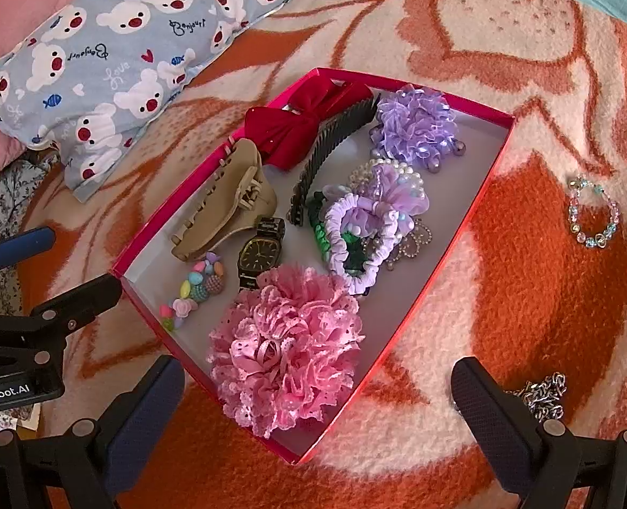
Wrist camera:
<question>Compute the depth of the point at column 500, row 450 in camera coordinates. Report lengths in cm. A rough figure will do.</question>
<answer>7 cm</answer>
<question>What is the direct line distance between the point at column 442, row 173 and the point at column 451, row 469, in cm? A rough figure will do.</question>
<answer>20 cm</answer>
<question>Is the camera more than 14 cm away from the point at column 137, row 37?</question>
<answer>yes</answer>
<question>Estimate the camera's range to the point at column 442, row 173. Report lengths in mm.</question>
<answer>232 mm</answer>
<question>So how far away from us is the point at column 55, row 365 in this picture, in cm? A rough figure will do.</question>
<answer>9 cm</answer>
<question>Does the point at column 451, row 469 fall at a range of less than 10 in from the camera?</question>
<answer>yes</answer>
